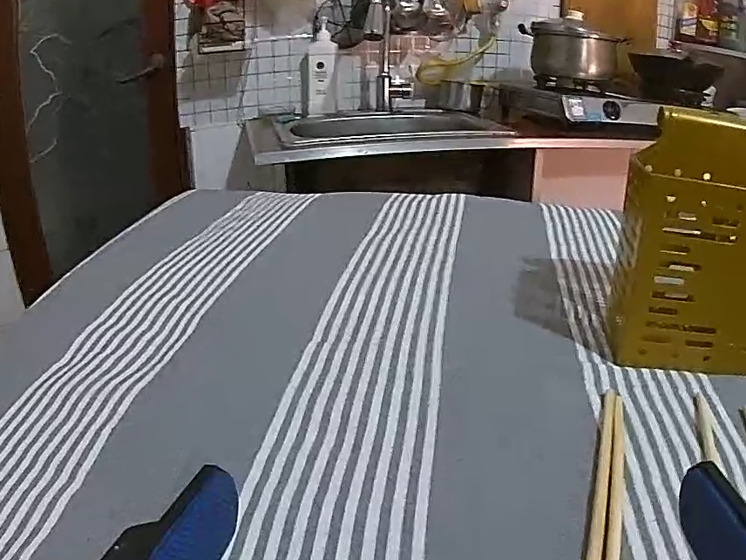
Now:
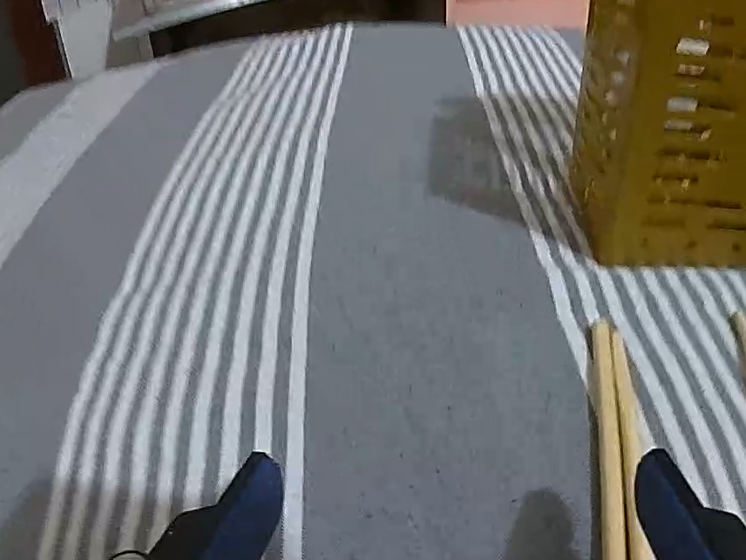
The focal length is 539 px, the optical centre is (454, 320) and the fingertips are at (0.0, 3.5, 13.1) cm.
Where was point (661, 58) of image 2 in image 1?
[653, 240]
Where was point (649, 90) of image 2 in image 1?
[645, 259]
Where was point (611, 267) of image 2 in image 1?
[623, 366]
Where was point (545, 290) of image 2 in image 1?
[579, 375]
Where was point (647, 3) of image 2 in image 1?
[644, 207]
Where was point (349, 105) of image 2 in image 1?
[462, 255]
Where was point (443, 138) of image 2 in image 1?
[526, 283]
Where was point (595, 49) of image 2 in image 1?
[625, 231]
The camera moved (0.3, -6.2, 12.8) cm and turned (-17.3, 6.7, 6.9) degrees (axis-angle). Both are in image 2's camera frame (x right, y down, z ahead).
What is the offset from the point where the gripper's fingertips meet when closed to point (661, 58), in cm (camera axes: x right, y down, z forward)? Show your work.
Same point in image 1: (653, 240)
Lens distortion: too large to triangulate
Depth ≈ 15.1 cm
Right of the camera ≈ 6.8 cm
Down from the camera ≈ -8.5 cm
From the fingertips = (right, down, depth) − fingertips = (6.8, -8.5, 15.1) − (0.0, 3.5, 13.1) = (6.8, -12.0, 2.0) cm
Between the fingers? no
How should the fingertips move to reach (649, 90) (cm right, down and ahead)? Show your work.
Same point in image 1: (645, 259)
Lens distortion: too large to triangulate
Depth ≈ 16.0 cm
Right of the camera ≈ 6.5 cm
Down from the camera ≈ -7.7 cm
From the fingertips = (right, down, depth) − fingertips = (6.5, -7.7, 16.0) − (0.0, 3.5, 13.1) = (6.5, -11.2, 2.9) cm
Between the fingers? no
